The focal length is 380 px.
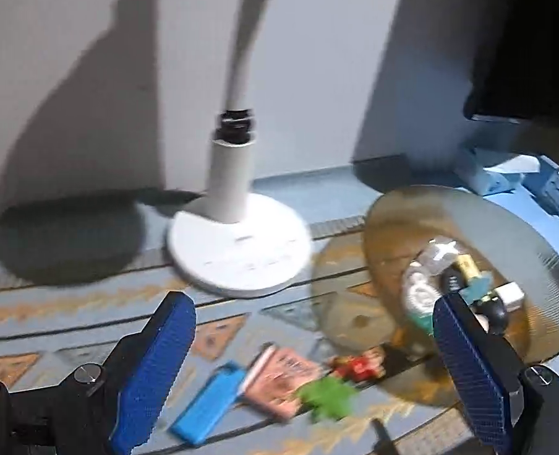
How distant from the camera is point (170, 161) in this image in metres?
0.44

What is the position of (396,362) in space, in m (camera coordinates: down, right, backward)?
(0.118, 0.099, -0.304)

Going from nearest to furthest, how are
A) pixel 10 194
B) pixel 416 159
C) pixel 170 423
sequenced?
pixel 170 423, pixel 10 194, pixel 416 159

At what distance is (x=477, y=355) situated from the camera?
8.0 cm

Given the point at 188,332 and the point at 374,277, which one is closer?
the point at 188,332

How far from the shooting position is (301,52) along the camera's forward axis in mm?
407

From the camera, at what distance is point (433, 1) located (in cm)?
41.4

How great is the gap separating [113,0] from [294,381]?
1.236 ft

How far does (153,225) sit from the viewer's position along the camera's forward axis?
0.42 metres

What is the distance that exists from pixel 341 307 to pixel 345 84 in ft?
0.91

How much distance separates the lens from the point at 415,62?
472 millimetres

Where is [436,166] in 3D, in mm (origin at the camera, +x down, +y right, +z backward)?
(-108, 282, -636)

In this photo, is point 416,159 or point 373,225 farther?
point 416,159

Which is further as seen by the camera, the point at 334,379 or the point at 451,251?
the point at 451,251

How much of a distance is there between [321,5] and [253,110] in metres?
0.15

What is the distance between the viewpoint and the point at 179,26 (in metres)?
0.34

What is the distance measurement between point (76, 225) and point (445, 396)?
16.85 inches

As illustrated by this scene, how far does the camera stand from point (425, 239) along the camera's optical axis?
463 millimetres

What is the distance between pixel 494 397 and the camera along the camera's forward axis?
6.8 cm

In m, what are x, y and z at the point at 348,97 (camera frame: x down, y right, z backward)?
(-0.170, 0.089, -0.472)

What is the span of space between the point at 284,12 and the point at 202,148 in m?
0.18

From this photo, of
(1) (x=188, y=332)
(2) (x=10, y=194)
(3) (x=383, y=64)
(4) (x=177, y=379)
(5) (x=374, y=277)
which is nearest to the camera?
(1) (x=188, y=332)

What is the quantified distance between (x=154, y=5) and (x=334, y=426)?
1.353ft
